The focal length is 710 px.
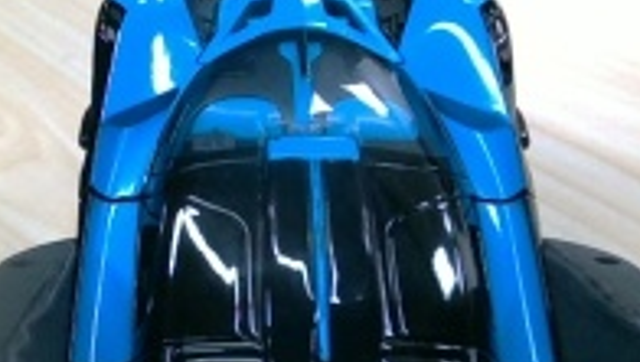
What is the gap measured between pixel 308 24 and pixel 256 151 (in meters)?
0.025

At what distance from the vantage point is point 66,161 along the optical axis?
0.288 meters

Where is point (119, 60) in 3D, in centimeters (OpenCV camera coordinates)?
(-2.7, -1.6, 9.3)

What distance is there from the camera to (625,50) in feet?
0.891

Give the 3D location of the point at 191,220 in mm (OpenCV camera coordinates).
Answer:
(-15, 4, 79)

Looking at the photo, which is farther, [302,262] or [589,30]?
[589,30]

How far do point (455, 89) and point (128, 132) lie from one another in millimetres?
42

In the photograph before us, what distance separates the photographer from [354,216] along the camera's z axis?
8.0cm

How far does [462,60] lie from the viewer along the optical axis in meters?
0.097

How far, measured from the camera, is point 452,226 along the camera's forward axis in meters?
0.083

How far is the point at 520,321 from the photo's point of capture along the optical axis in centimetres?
8.4

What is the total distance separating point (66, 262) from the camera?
79 mm

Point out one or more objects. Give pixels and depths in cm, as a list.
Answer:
- blue toy car [308,259]: 7.8 cm

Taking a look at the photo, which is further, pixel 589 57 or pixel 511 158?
pixel 589 57

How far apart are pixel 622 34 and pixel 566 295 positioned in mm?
216

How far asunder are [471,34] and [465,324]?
0.040 m

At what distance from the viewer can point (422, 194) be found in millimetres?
83

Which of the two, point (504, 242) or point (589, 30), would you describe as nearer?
point (504, 242)
